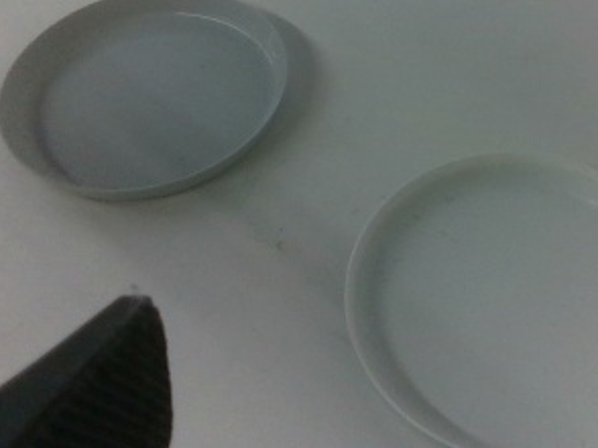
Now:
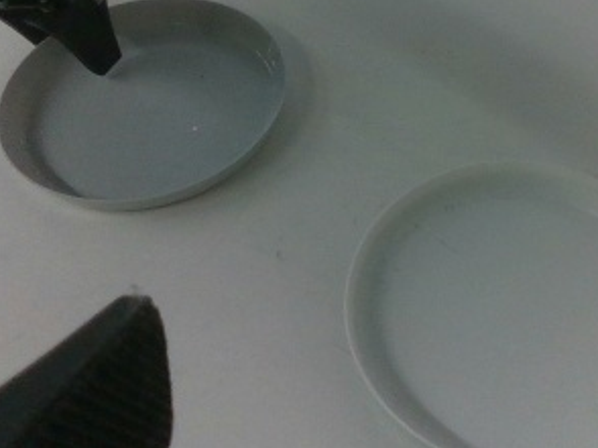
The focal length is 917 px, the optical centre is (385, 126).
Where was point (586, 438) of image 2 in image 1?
[586, 428]
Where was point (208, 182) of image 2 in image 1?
[209, 172]
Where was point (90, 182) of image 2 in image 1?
[91, 172]
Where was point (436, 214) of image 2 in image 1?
[436, 205]
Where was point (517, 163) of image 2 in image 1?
[518, 155]
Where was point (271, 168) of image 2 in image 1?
[272, 158]
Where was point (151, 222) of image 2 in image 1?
[152, 213]
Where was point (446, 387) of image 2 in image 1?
[446, 378]
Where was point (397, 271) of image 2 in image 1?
[398, 262]
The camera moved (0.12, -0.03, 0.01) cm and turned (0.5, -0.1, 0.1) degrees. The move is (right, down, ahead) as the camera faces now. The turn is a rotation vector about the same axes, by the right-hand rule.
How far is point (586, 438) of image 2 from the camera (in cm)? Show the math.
Match in image 1: (586, 428)
Lens distortion: small
Corrected for the turn = (586, 428) rotated by (-0.5, 0.1, -0.1) degrees = (589, 437)
Parallax in x = 589 - 586 = 3 px, too small to triangulate
Depth by eye ≈ 44.5 cm
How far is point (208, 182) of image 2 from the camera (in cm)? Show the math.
Match in image 1: (209, 172)
Lens distortion: small
Corrected for the turn = (209, 172) rotated by (-0.5, 0.1, -0.1) degrees = (211, 180)
Parallax in x = 211 - 208 = 3 px, too small to triangulate
Depth by eye ≈ 55.3 cm
